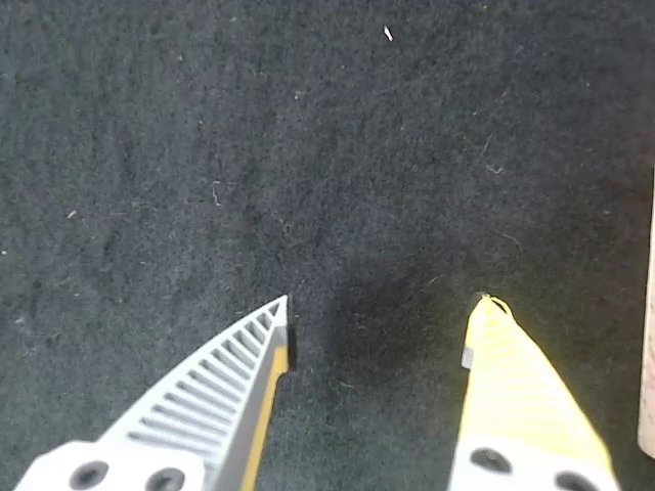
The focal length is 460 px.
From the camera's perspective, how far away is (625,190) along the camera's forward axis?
0.429 ft

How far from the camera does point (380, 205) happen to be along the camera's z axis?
0.456 ft

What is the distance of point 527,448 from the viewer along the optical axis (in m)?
0.074

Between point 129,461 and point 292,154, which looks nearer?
point 129,461

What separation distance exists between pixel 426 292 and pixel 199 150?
82mm

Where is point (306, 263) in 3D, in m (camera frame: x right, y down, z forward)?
(-0.003, 0.007, 0.142)

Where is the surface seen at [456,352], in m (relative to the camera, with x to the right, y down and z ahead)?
(0.041, 0.033, 0.137)

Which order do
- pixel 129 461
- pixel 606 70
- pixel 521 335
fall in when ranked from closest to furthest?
pixel 129 461
pixel 521 335
pixel 606 70

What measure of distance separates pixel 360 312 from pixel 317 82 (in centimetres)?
7.1

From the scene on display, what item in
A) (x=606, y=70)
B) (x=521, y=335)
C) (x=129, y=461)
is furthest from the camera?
(x=606, y=70)

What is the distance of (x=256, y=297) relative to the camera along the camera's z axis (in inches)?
5.65

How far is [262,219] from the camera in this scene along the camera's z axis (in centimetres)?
14.3

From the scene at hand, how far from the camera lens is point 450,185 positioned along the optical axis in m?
0.136

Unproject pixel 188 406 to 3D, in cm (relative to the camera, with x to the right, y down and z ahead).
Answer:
(-2.4, 3.2, 8.9)

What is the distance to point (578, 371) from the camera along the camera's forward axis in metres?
0.133

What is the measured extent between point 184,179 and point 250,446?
85 millimetres

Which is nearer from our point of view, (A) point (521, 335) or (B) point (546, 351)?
(A) point (521, 335)

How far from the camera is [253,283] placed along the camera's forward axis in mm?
144

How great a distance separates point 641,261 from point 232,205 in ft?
0.390

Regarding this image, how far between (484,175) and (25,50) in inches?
5.97

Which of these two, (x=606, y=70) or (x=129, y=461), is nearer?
(x=129, y=461)

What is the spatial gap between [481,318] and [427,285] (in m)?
0.023

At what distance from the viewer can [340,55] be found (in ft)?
0.459
